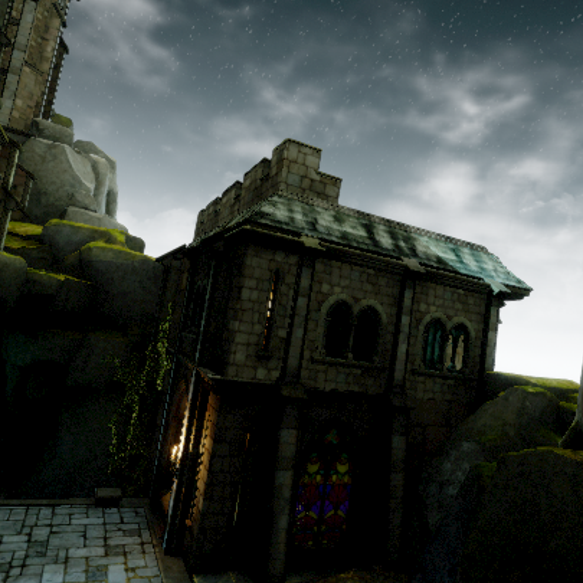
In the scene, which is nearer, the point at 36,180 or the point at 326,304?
the point at 326,304

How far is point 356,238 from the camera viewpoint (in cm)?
1506

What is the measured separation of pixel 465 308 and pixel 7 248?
21956 millimetres

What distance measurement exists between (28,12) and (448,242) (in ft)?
106

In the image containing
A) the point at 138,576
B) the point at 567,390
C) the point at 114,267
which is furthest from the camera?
the point at 114,267

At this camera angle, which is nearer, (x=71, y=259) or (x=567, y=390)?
(x=567, y=390)

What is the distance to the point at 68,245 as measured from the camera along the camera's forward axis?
2550 centimetres

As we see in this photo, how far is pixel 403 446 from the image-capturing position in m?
14.4

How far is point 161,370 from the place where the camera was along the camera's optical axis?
21.4m

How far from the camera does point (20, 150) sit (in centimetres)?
2361

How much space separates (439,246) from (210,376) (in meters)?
9.76

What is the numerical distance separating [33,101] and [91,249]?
15.3 m

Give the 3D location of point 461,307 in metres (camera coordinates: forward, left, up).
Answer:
(16.18, -6.12, -0.54)

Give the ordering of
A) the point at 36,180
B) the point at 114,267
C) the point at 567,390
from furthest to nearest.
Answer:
the point at 36,180, the point at 114,267, the point at 567,390

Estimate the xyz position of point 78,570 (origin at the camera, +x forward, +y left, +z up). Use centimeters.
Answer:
(1292, 565, -745)

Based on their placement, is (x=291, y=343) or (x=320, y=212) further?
(x=320, y=212)

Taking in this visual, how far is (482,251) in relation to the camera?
1823 cm

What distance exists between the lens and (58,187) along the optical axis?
31010mm

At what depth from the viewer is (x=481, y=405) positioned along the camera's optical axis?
15975mm

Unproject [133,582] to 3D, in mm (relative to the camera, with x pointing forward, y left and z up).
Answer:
(12692, 4135, -7665)

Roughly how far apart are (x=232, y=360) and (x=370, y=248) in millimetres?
5717

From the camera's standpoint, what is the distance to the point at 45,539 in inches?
565

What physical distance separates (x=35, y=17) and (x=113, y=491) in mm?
31544
